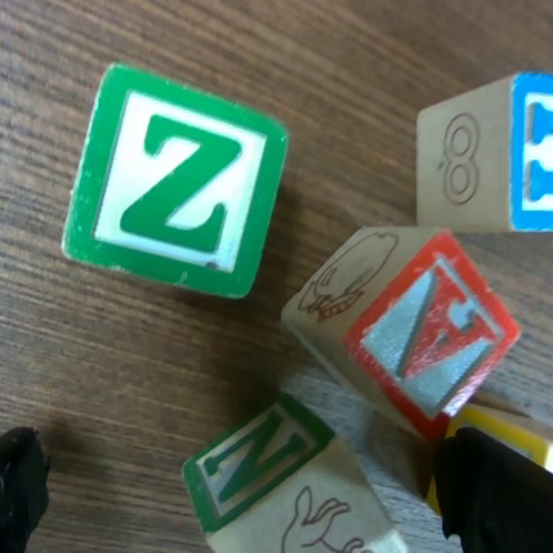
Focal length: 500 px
> lateral delta fingertips to the green-faced cube at 185,152
Use millimetres.
left by 9 millimetres
> Along the approach direction, how far must the gripper still advance to reach the green-faced cube at 185,152 in millimetres?
9 millimetres
